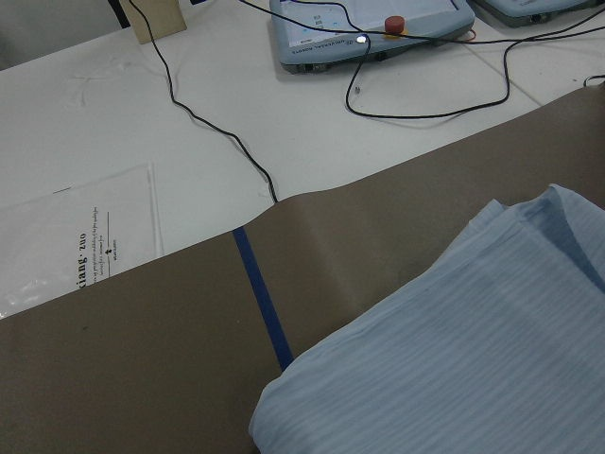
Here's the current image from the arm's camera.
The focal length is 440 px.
Between the spot at pixel (196, 156) and the spot at pixel (578, 405), the nearer to the camera turns out to be the spot at pixel (578, 405).
